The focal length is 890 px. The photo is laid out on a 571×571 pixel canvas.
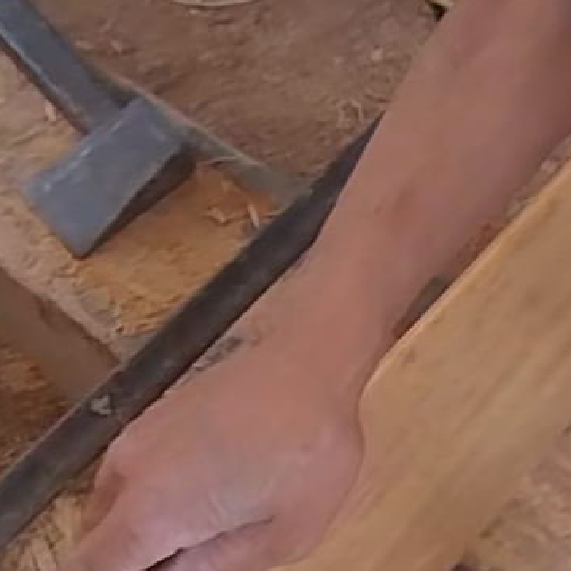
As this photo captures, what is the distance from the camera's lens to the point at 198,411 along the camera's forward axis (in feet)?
1.11

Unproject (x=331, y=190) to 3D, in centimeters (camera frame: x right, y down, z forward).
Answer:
(2.9, -6.1, 56.8)

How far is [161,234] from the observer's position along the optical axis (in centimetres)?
61.2

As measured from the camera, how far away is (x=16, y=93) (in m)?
0.67

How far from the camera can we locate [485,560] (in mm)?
497

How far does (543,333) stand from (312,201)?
0.16m

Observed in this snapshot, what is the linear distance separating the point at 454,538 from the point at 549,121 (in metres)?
0.22

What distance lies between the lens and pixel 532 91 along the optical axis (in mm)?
373

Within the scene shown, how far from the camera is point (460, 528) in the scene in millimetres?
471

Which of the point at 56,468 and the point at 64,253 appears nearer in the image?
the point at 56,468

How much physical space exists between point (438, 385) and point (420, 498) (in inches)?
2.70

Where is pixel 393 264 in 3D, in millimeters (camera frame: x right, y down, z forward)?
(43, -8, 356)

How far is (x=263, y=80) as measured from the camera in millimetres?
1571

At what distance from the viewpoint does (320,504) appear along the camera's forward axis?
33.4 centimetres

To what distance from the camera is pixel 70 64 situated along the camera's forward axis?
67.0 cm

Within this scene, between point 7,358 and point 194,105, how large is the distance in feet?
2.45

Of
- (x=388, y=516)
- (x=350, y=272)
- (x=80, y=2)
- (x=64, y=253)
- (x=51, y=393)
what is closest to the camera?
(x=350, y=272)

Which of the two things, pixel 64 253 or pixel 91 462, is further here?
pixel 64 253

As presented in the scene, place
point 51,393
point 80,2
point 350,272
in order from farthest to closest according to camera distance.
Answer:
point 80,2, point 51,393, point 350,272

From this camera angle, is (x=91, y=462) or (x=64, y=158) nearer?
(x=91, y=462)

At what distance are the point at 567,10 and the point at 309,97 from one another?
1.21 m

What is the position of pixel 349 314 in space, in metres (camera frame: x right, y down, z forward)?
(0.025, 0.011, 0.349)

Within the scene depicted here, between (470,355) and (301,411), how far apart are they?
217 mm
